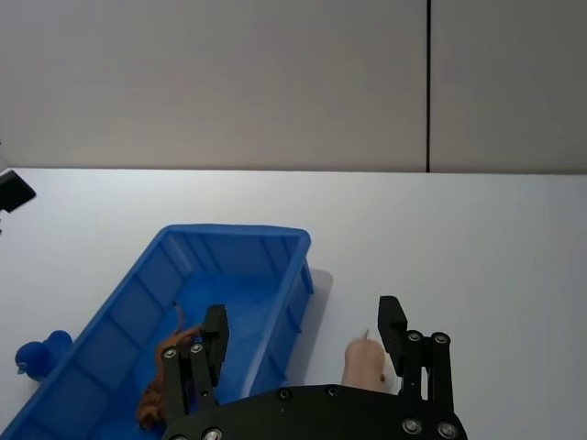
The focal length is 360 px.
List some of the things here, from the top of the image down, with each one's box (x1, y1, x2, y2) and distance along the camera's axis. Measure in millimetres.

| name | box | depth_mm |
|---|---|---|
| blue plastic bin | [2, 225, 313, 440] | 405 |
| brown toy animal | [137, 302, 200, 429] | 288 |
| blue rubber toy | [15, 330, 72, 381] | 357 |
| beige rubber toy | [341, 331, 386, 392] | 264 |

